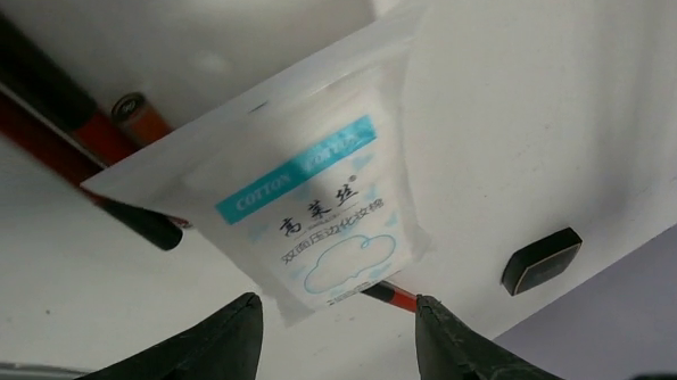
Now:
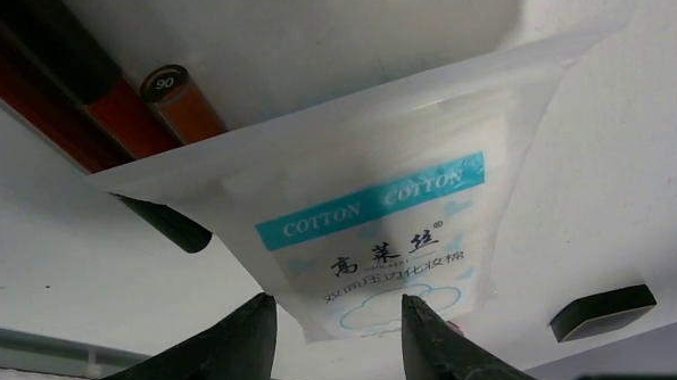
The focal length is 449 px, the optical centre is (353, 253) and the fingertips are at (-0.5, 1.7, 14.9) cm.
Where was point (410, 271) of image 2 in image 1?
[345, 223]
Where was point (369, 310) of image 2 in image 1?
[324, 269]
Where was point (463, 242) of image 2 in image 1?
[378, 190]
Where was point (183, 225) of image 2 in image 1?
[158, 225]
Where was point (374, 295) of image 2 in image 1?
[324, 252]
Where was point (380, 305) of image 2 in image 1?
[332, 262]
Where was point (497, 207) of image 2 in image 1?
[395, 155]
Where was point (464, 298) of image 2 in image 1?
[400, 245]
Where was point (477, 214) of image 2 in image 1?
[380, 164]
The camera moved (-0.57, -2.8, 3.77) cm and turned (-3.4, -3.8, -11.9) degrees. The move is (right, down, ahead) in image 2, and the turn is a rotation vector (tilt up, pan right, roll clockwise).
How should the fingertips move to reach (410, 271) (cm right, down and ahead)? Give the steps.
Match in image 1: (345, 223)
Lens distortion: small
Corrected for the turn = (345, 223) rotated by (3.4, 3.8, 11.9) degrees = (384, 198)
Disparity in y = 198 - 271 = -73 px
Pixels from centre = 198 - 253 = -55 px
Depth = (focal length · move down - pixels from centre · move ahead) / disparity = (449 · (-2.8) - (-55) · 3.77) / (-73) = (-1257.2 - (-207.35)) / (-73) = -1049.85 / (-73) = 14.4 cm
Right of the camera = (x - centre x) · depth / focal length = (410 - 353) · 14.4 / 449 = 1.8 cm
Down from the camera = (y - centre y) · depth / focal length = (271 - 253) · 14.4 / 449 = 0.6 cm
From the fingertips = (right, down, depth) - fingertips = (1.8, 0.6, 14.4) - (-0.5, 1.7, 14.9) = (2.3, -1.1, -0.5) cm
Between the fingers? maybe
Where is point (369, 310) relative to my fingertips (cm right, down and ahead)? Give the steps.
Match in image 1: (324, 269)
Lens distortion: small
Corrected for the turn = (324, 269) rotated by (3.4, 3.8, 11.9) degrees = (354, 239)
Disparity in y = 239 - 310 = -71 px
Pixels from centre = 239 - 253 = -14 px
Depth = (focal length · move down - pixels from centre · move ahead) / disparity = (449 · (-2.8) - (-14) · 3.77) / (-71) = (-1257.2 - (-52.78)) / (-71) = -1204.42 / (-71) = 17.0 cm
Right of the camera = (x - centre x) · depth / focal length = (369 - 353) · 17.0 / 449 = 0.6 cm
Down from the camera = (y - centre y) · depth / focal length = (310 - 253) · 17.0 / 449 = 2.2 cm
From the fingertips = (right, down, depth) - fingertips = (0.6, 2.2, 17.0) - (-0.5, 1.7, 14.9) = (1.1, 0.5, 2.1) cm
Between the fingers? no
